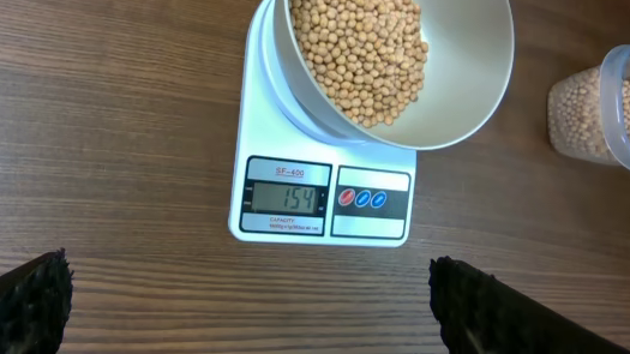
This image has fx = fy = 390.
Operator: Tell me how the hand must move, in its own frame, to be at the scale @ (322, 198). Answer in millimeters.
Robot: Right by 47 millimeters; down by 99 millimeters; forward by 176 millimeters.
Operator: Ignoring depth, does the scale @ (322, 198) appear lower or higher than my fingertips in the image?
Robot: Higher.
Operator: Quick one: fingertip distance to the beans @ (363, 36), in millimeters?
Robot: Approximately 224 millimeters.
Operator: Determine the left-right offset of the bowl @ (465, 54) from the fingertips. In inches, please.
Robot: Right by 6.0 inches.
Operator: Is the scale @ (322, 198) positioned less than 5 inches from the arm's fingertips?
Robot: No.
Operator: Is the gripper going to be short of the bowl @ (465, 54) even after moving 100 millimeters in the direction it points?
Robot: Yes.
